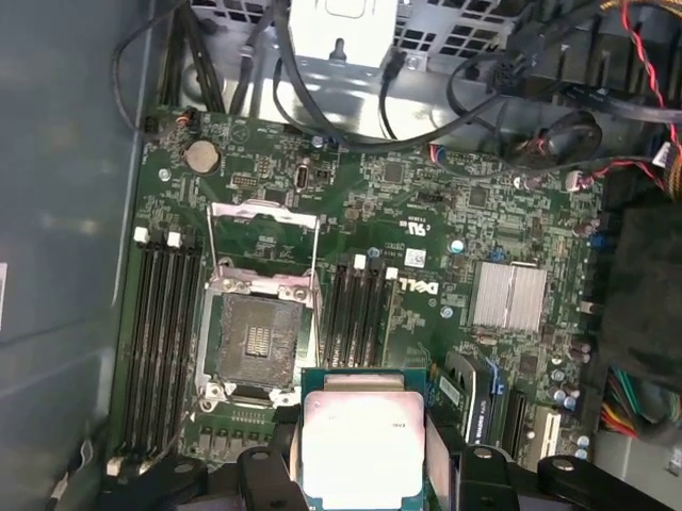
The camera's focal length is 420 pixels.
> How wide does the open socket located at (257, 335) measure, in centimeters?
7.7 cm
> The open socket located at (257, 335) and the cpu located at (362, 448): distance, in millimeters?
150 mm
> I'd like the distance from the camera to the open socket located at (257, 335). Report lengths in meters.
0.277 m
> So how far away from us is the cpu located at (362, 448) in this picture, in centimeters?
14.2 cm
